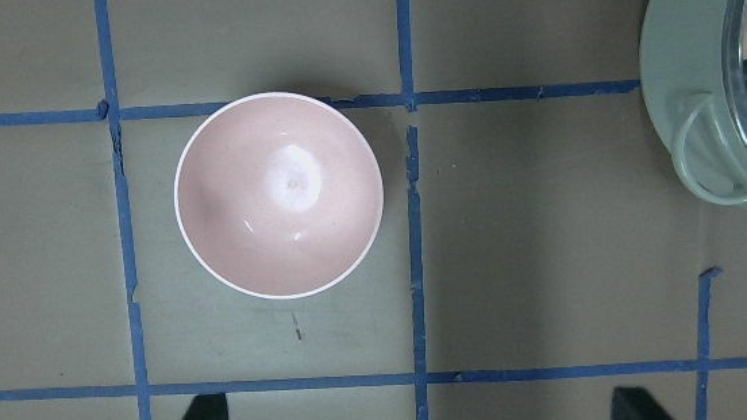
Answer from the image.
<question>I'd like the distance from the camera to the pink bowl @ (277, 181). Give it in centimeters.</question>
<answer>50.3</answer>
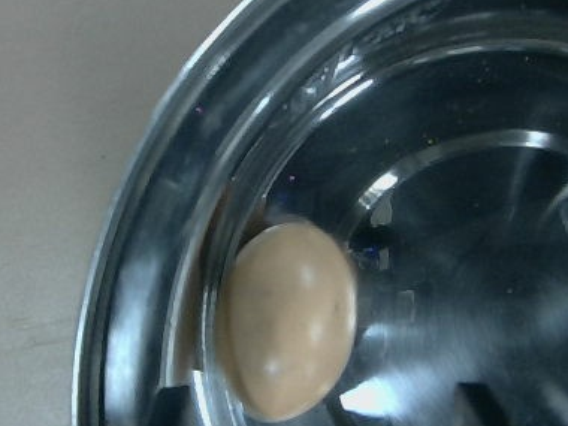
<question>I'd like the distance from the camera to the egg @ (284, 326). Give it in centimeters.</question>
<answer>21.5</answer>
